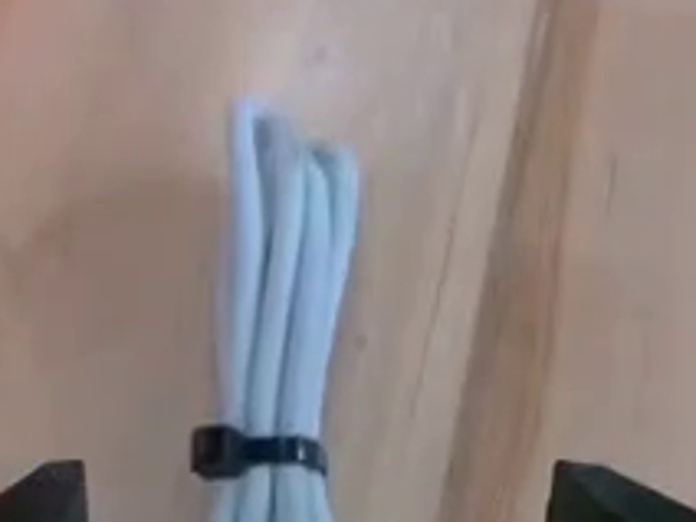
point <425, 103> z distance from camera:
17.9 cm
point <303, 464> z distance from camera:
13.8 cm
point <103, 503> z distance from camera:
14.1 cm
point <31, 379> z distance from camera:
14.8 cm
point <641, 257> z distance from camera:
16.8 cm
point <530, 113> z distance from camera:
18.0 cm
